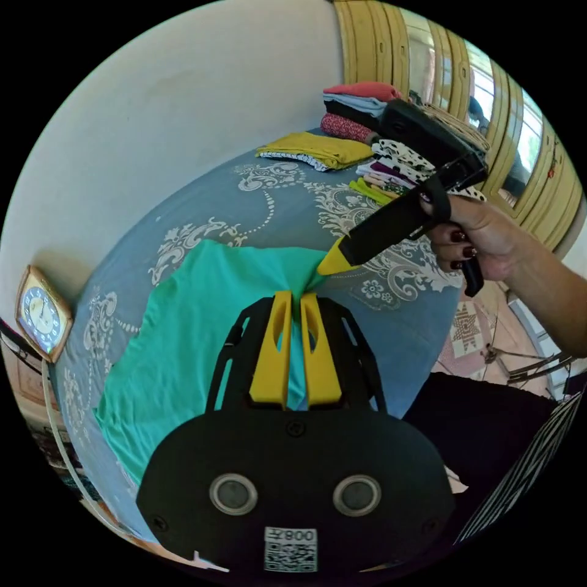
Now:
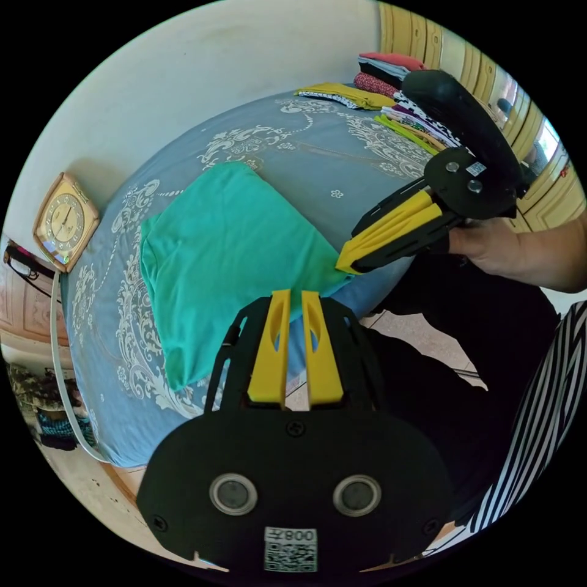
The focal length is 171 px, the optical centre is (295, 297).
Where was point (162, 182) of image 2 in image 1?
[120, 301]
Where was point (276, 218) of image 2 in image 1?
hidden
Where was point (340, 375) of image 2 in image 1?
on the gripper
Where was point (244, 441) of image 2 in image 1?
on the gripper
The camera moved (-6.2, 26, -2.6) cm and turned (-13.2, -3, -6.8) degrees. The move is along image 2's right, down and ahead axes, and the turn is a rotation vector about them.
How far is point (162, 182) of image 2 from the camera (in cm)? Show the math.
Match in image 1: (120, 301)
Lens distortion: too large to triangulate
Depth ~ 39.7 cm
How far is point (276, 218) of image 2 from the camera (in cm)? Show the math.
Match in image 1: hidden, so can't triangulate
Depth ~ 25.4 cm
